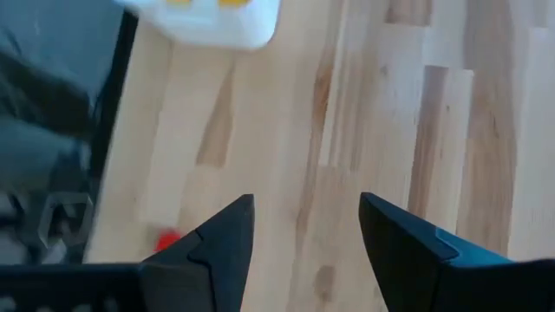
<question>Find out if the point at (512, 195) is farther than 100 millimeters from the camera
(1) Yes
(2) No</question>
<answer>1</answer>
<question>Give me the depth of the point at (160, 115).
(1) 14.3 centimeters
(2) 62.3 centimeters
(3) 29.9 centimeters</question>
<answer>3</answer>
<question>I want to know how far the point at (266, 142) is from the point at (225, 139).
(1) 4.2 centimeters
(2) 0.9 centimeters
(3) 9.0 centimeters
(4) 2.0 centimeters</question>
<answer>1</answer>
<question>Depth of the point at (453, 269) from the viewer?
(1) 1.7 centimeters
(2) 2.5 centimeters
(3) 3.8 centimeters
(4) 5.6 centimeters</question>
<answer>4</answer>
